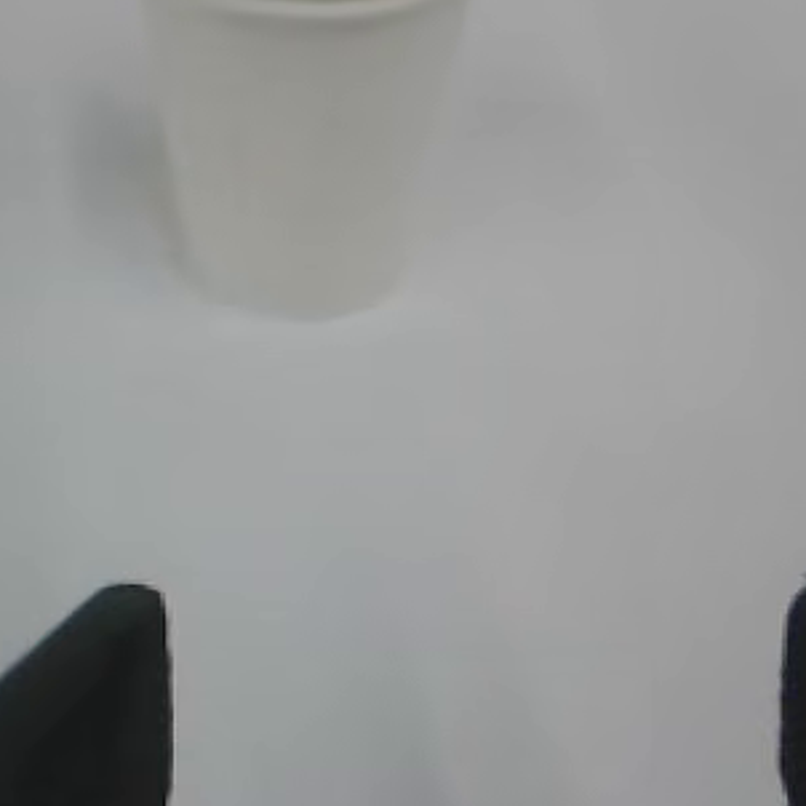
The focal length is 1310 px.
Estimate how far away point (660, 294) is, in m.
0.313
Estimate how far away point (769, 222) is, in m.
0.338
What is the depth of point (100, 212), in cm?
31.2
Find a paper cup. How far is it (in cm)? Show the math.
Location: (305, 60)
Endpoints: (154, 86), (463, 22)
Span in pixels = √((463 - 154)² + (86 - 22)²) = 316 px
Actual span ≈ 6.2 cm
Depth = focal length × actual span / span in pixels = 1310 × 6.2 / 316 = 25.7 cm
